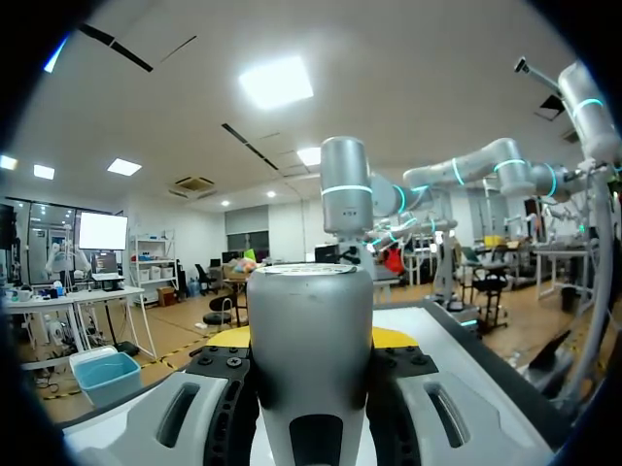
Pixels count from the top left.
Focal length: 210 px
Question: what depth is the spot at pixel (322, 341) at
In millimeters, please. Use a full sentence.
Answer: The spot at pixel (322, 341) sits 65 mm from the camera.

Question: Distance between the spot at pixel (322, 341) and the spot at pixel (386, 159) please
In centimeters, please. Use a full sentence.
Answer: A straight line from the spot at pixel (322, 341) to the spot at pixel (386, 159) would be 397.6 cm long.

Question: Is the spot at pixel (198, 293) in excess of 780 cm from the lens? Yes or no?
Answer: No

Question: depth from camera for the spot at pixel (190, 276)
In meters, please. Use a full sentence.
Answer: The spot at pixel (190, 276) sits 4.610 m from the camera.

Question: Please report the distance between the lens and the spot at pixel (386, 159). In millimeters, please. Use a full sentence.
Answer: Along the camera's viewing axis, the spot at pixel (386, 159) is 3485 mm out.

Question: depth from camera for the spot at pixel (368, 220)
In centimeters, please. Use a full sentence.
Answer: The spot at pixel (368, 220) sits 36.1 cm from the camera.

